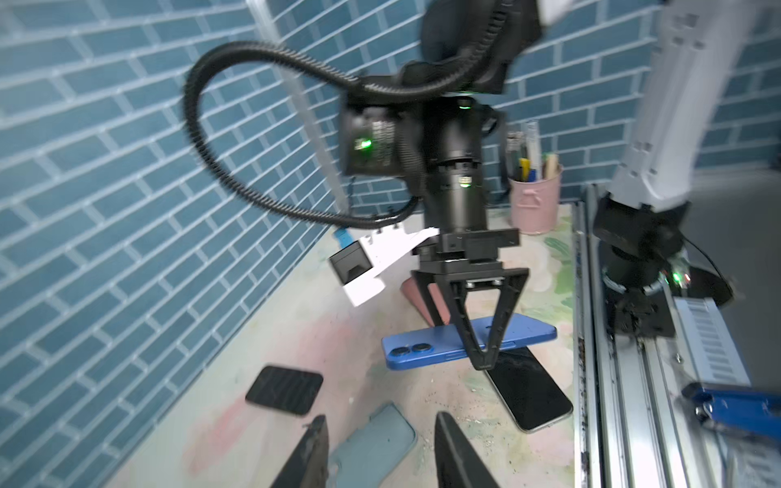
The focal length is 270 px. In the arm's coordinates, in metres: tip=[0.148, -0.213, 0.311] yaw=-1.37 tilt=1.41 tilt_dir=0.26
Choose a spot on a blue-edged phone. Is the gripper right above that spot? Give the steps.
Blue-edged phone: pixel (427, 346)
Where the gripper would land: below the picture
Error right in the picture: about 0.010 m
Error up in the picture: about 0.104 m
Picture right, in the arm's axes = (cos(yaw), sin(yaw)) = (cos(-1.37), sin(-1.37)) = (0.199, -0.980)
Picture up, in the arm's axes = (-sin(yaw), cos(yaw)) = (0.980, 0.199)
Move = error right * picture right + error up * picture up = 0.010 * (0.199, -0.980) + 0.104 * (0.980, 0.199) = (0.104, 0.011) m
New position = tip + move = (0.148, -0.213) + (0.104, 0.011) = (0.252, -0.202) m
Length of the move = sqrt(0.104^2 + 0.011^2) = 0.105 m
Lined up (within 0.02 m)? 0.105 >= 0.02, so no
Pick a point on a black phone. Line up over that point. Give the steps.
Black phone: pixel (538, 404)
Where the gripper would land: below the picture
Error right in the picture: about 0.120 m
Error up in the picture: about 0.142 m
Picture right, in the arm's axes = (cos(yaw), sin(yaw)) = (cos(-1.37), sin(-1.37)) = (0.199, -0.980)
Picture up, in the arm's axes = (-sin(yaw), cos(yaw)) = (0.980, 0.199)
Move = error right * picture right + error up * picture up = 0.120 * (0.199, -0.980) + 0.142 * (0.980, 0.199) = (0.163, -0.089) m
New position = tip + move = (0.148, -0.213) + (0.163, -0.089) = (0.311, -0.302) m
Length of the move = sqrt(0.163^2 + (-0.089)^2) = 0.186 m
Lined up before moving (within 0.02 m)? 0.186 >= 0.02, so no
